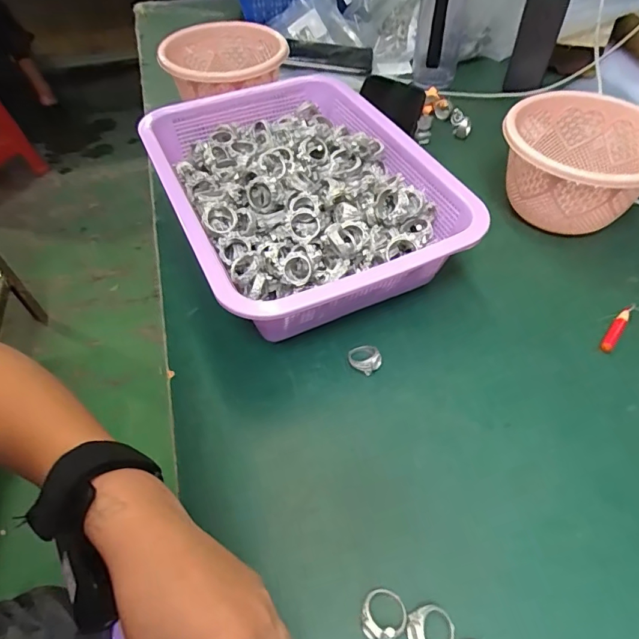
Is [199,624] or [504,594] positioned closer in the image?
[199,624]

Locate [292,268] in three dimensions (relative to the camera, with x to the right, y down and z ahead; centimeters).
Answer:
(-2.1, -4.0, 36.2)

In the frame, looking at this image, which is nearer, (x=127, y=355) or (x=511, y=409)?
(x=511, y=409)

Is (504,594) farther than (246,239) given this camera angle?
No

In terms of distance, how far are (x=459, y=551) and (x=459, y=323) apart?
182mm

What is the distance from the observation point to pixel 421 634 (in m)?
0.247

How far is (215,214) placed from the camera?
0.383 meters

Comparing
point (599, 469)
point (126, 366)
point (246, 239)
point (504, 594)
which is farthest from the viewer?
point (126, 366)

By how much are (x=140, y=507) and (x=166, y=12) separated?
91.9 centimetres

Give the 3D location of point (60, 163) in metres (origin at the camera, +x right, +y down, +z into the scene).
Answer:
(-1.035, -0.622, 1.850)

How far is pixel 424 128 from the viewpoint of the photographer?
1.924 feet

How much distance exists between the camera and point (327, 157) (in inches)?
16.89

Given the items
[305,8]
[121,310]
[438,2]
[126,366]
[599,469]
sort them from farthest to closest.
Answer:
[121,310] → [126,366] → [305,8] → [438,2] → [599,469]

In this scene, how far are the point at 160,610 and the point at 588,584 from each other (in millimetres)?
243

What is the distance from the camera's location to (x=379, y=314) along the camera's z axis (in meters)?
0.400

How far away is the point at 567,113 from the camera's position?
1.583ft

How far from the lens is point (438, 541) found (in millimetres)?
295

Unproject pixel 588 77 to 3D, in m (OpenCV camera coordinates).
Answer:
(0.339, -0.306, 0.585)

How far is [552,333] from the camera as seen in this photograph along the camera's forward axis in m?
0.395

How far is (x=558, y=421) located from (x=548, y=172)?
0.718ft

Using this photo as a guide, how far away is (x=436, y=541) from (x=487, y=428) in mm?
89

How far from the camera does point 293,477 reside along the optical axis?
32.1 cm

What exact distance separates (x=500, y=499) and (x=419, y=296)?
0.180 m
